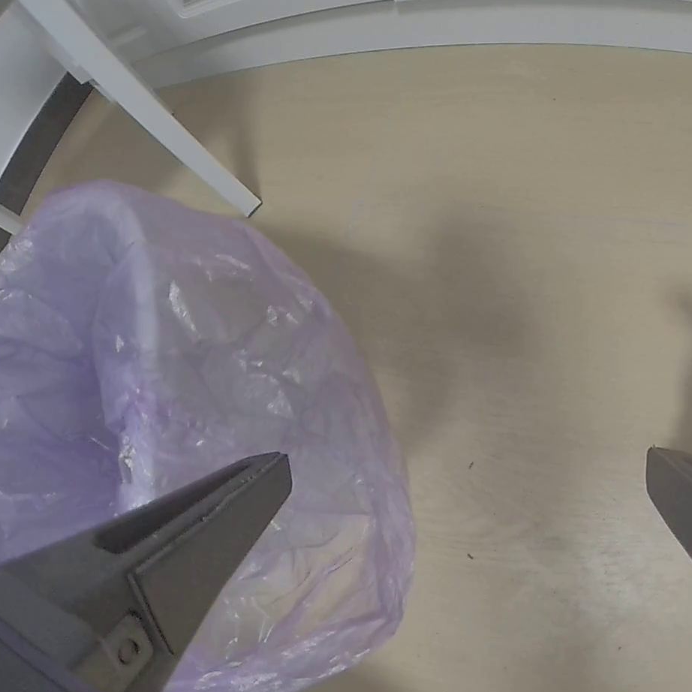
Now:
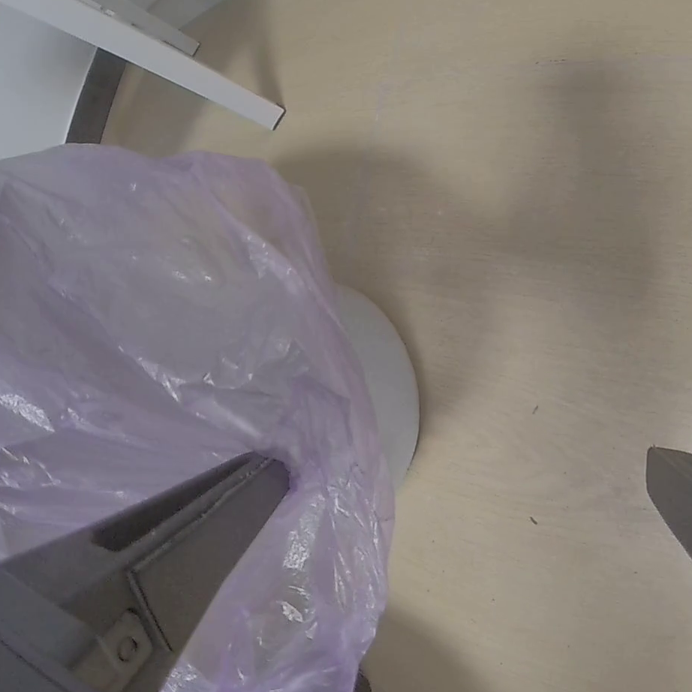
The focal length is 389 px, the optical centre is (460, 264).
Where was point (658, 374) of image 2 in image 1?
[562, 435]
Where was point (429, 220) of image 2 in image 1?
[390, 316]
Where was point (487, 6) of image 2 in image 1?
[448, 154]
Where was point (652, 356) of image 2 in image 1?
[557, 423]
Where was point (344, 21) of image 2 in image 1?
[326, 137]
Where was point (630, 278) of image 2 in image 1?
[541, 367]
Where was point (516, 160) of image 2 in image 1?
[462, 278]
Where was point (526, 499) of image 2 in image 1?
[464, 538]
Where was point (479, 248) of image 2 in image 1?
[429, 341]
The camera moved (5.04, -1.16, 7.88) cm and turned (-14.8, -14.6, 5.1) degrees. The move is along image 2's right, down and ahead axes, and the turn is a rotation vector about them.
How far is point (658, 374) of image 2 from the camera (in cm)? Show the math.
Match in image 1: (562, 435)
Lens distortion: too large to triangulate
Estimated depth ≈ 20.0 cm
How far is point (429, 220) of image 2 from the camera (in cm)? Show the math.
Match in image 1: (390, 316)
Lens distortion: small
Corrected for the turn = (390, 316) rotated by (14.8, 14.6, -5.1) degrees = (491, 216)
Disparity in x = 491 - 429 = 62 px
Pixels from centre = 491 - 460 = 31 px
Depth = (focal length × move right - pixels from centre × move ahead) / disparity = (389 × 5.04 - 31 × 7.88) / 62 = (1960.56 - 244.28) / 62 = 1716.28 / 62 = 27.7 cm
